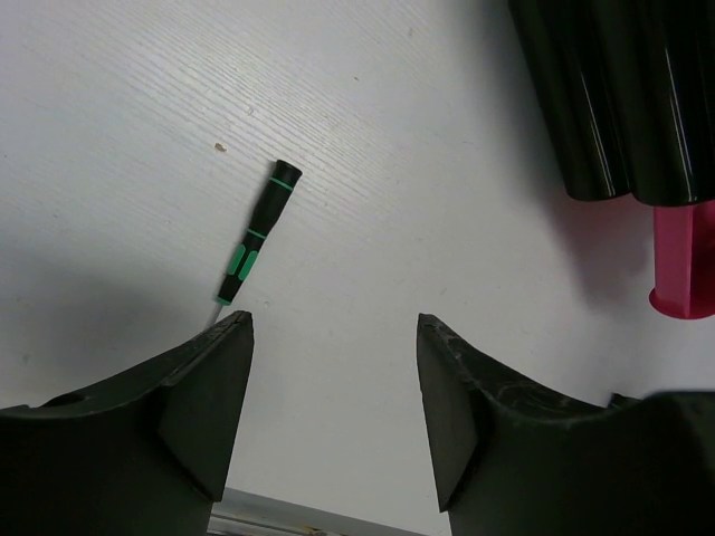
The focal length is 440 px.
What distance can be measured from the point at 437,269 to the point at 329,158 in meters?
0.124

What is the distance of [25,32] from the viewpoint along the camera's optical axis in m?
0.220

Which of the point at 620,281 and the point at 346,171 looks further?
the point at 620,281

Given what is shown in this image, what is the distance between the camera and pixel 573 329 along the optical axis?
425mm

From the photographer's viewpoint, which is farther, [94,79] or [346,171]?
[346,171]

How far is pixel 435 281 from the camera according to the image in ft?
1.146

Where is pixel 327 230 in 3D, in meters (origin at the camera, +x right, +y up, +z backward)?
(-0.015, 0.029, -0.305)

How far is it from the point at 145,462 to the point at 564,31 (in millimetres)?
334

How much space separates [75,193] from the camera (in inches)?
9.54

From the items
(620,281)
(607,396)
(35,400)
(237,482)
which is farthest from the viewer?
(607,396)

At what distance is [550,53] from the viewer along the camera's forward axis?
300 millimetres

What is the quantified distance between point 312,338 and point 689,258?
0.284m

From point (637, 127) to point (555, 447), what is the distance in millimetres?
307

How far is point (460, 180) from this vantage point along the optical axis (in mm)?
339

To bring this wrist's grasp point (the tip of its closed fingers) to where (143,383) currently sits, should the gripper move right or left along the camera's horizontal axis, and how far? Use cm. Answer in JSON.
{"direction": "left", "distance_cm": 3.5}

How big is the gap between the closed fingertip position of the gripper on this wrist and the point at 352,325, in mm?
180

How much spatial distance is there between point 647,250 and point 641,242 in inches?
0.54

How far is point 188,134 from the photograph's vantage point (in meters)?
0.259

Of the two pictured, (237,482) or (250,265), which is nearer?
(250,265)

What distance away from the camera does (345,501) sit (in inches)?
14.11

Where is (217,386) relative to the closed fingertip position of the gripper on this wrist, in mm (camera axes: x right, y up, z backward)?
(-28, -12, 39)

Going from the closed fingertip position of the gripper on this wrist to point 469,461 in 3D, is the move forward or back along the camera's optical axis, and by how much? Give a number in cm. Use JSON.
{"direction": "back", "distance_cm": 6.4}

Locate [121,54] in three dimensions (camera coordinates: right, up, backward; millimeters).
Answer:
(-125, 120, -238)

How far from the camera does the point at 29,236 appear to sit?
0.782 feet

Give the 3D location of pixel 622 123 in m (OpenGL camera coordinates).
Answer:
(0.183, 0.100, -0.290)

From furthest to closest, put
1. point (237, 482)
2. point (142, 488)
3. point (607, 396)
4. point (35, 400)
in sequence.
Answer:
1. point (607, 396)
2. point (237, 482)
3. point (35, 400)
4. point (142, 488)

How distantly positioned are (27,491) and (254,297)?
0.801ft
